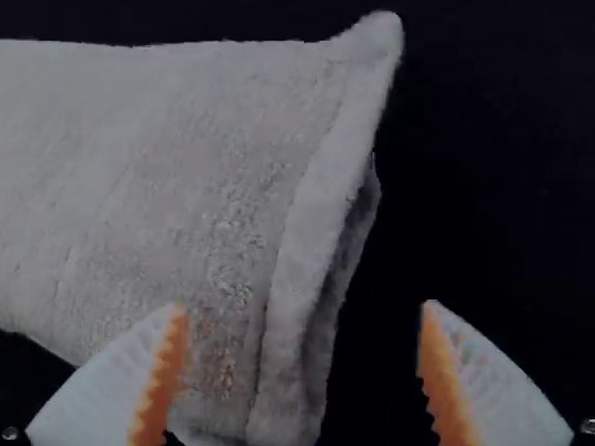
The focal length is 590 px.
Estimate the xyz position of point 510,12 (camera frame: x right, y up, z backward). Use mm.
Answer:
(77, 76, -187)

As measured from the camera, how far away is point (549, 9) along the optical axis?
0.183 meters

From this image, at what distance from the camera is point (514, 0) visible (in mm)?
188

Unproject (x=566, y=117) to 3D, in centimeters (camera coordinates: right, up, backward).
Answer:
(8.7, 3.4, -16.9)

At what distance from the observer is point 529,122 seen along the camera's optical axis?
0.566 ft

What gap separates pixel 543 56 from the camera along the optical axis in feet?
0.585

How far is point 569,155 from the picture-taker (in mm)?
165

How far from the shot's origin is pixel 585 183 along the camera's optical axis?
16.1 cm

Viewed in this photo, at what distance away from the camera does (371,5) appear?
20.3cm

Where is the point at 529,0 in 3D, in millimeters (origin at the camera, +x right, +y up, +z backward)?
(85, 82, -186)

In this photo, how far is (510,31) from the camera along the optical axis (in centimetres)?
18.5

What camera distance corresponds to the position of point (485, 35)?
18.7 centimetres
